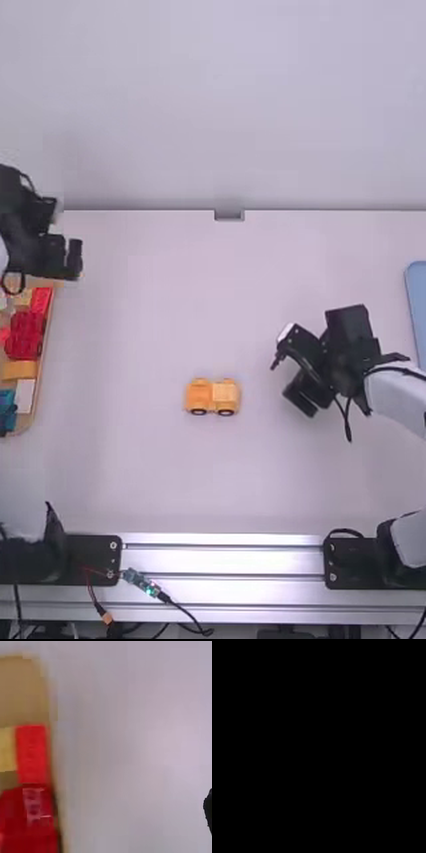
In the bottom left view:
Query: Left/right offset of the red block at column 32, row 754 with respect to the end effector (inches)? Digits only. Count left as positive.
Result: +2.8
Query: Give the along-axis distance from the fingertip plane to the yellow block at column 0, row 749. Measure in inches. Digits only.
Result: 4.9
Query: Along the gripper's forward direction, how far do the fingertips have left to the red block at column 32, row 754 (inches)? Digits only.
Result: 4.9
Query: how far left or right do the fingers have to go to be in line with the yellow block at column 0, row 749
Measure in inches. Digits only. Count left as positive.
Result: +4.1
